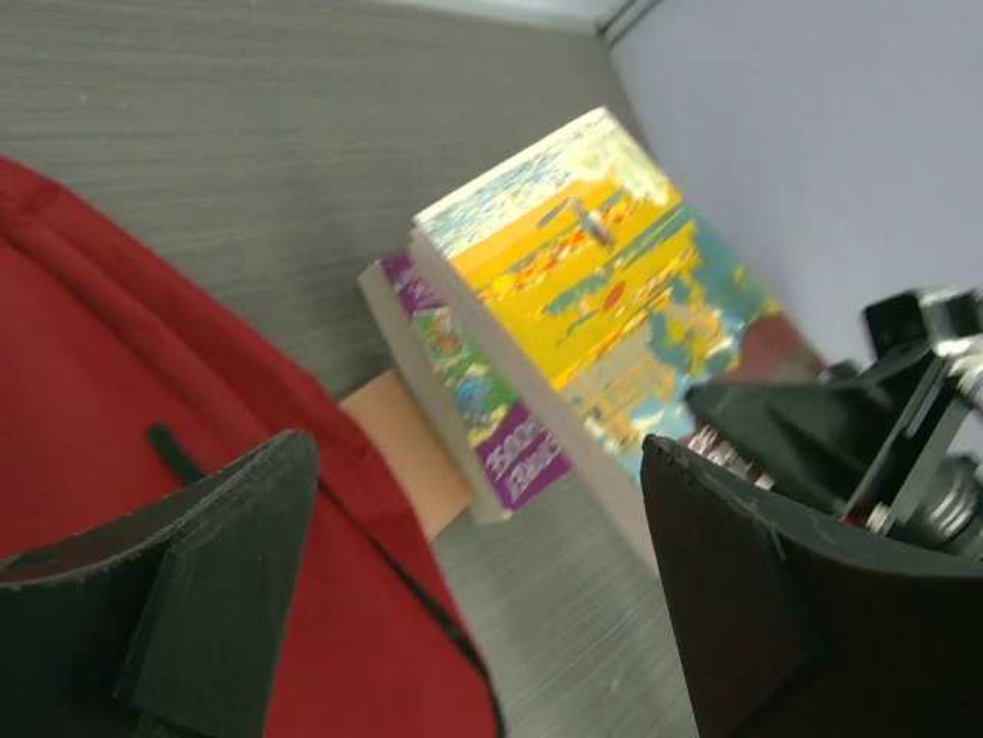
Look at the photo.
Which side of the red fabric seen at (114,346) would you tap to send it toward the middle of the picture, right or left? left
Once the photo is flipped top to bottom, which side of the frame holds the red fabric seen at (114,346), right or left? left
